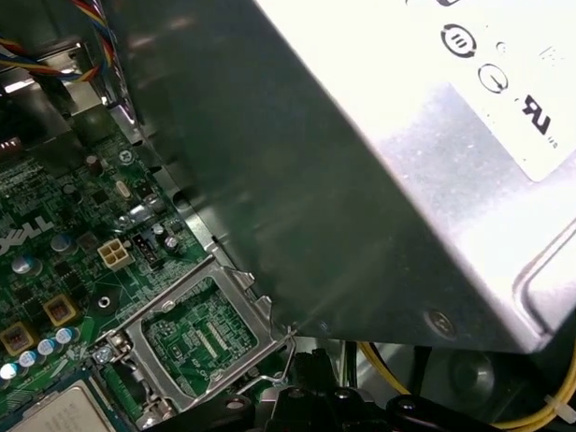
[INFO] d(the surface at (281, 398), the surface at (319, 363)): 4 centimetres
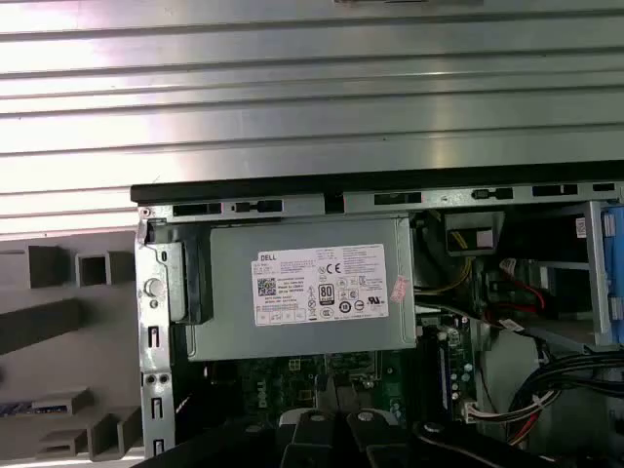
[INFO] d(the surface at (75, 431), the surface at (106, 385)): 5 centimetres
